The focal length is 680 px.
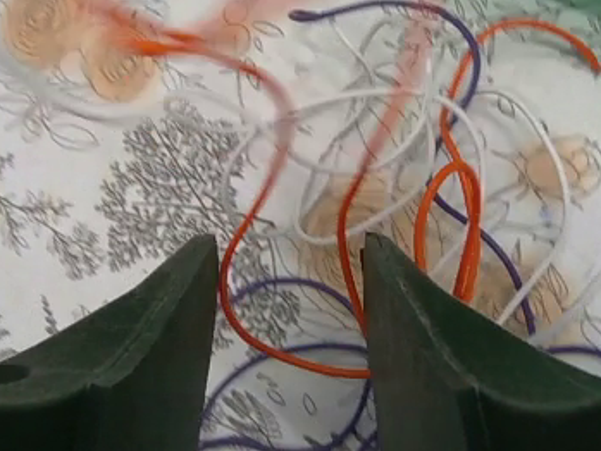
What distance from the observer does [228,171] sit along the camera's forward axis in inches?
8.18

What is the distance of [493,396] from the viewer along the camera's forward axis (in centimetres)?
6.3

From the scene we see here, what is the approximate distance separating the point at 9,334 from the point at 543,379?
205 mm

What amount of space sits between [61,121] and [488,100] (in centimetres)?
14.4

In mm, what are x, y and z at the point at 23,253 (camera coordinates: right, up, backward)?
(-96, -10, -234)

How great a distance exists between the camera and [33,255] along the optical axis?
0.233 m

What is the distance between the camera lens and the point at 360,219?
0.192m

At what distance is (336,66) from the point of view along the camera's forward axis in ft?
0.646

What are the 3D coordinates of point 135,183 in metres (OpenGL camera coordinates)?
(-0.054, 0.014, -0.220)

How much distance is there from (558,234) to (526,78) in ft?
0.138

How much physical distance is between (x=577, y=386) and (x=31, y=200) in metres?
0.205

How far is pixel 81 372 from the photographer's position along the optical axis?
7.7 centimetres

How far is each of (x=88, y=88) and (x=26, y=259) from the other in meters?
0.063

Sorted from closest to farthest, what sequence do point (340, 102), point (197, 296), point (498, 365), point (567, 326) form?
1. point (498, 365)
2. point (197, 296)
3. point (567, 326)
4. point (340, 102)

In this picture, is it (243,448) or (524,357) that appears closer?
(524,357)

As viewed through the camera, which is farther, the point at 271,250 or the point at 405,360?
the point at 271,250

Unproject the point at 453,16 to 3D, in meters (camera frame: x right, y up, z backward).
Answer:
(0.043, 0.059, -0.185)

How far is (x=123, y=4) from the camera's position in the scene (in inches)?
8.93

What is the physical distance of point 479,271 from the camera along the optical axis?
0.588ft

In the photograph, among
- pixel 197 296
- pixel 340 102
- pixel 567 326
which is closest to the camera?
pixel 197 296

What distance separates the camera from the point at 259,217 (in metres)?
0.203
